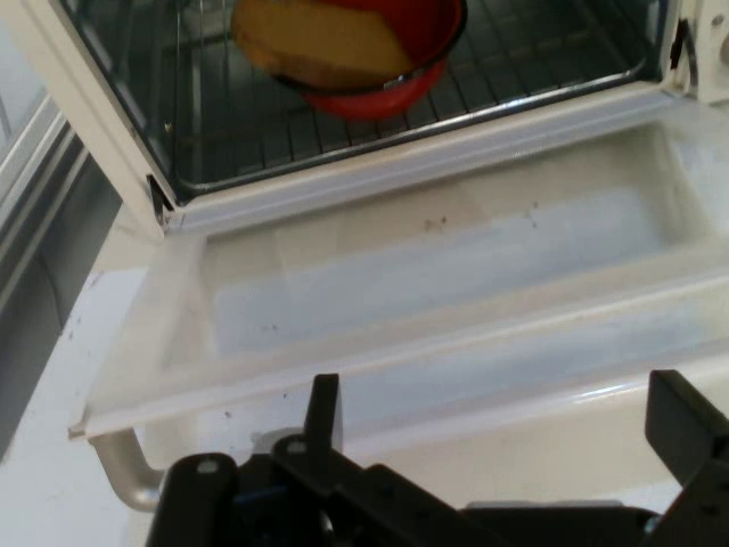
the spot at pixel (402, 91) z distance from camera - 19.3 inches.
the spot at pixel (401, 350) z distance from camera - 12.0 inches.
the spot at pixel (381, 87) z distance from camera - 18.5 inches.
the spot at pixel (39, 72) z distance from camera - 16.8 inches.
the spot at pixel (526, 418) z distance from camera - 12.4 inches.
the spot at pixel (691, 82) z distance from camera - 19.7 inches.
